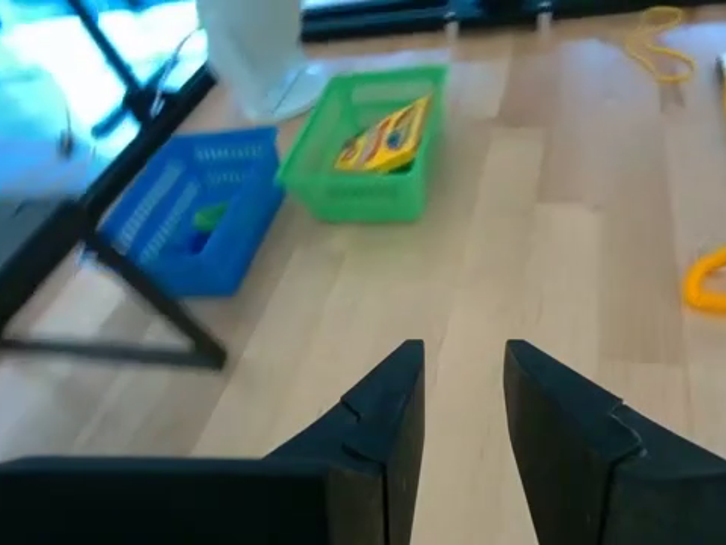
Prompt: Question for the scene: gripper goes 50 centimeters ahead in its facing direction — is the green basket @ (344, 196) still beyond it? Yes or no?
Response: No.

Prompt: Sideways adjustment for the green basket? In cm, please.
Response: left by 6.7

